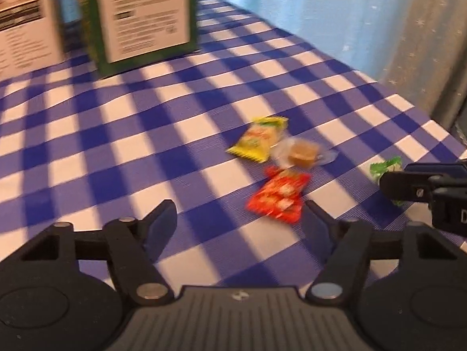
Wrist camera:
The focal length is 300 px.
Query: the yellow candy at (259, 142), width
(Unit: mm)
Result: 27 millimeters
Query: Out of the red packet at (280, 201) and the yellow candy at (259, 142), which is closer in?
Result: The red packet
